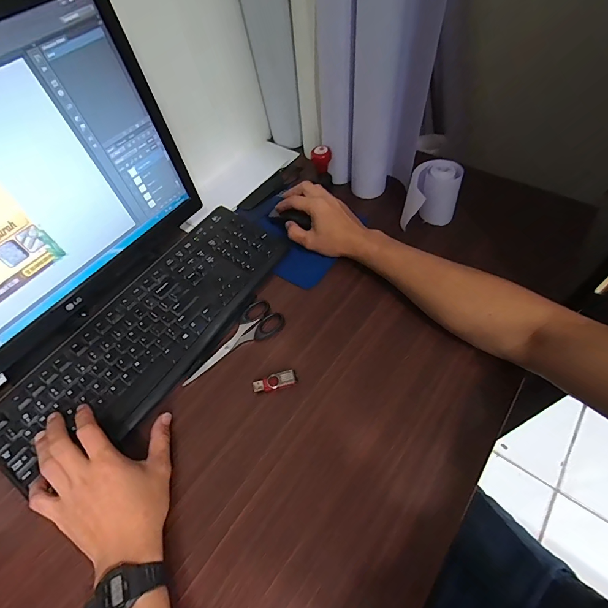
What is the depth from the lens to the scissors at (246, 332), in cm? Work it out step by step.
Opposite edges: (183, 383), (284, 324)
True span across the line of sight ≈ 15.8 cm
Apparent span = √((284 − 183)² + (383 − 324)²) = 117 px
Focal length ≈ 350 px
Depth = focal length × true span ÷ apparent span = 350 × 15.8 ÷ 117 = 47.3 cm
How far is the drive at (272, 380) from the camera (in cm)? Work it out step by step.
Opposite edges: (252, 389), (296, 375)
True span across the line of sight ≈ 5.7 cm
Apparent span = √((296 − 252)² + (389 − 375)²) = 46 px
Depth = focal length × true span ÷ apparent span = 350 × 5.7 ÷ 46 = 43.4 cm
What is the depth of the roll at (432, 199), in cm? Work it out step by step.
Opposite edges: (459, 164), (403, 230)
True span across the line of sight ≈ 13.2 cm
Apparent span = √((459 − 403)² + (230 − 164)²) = 87 px
Depth = focal length × true span ÷ apparent span = 350 × 13.2 ÷ 87 = 53.1 cm
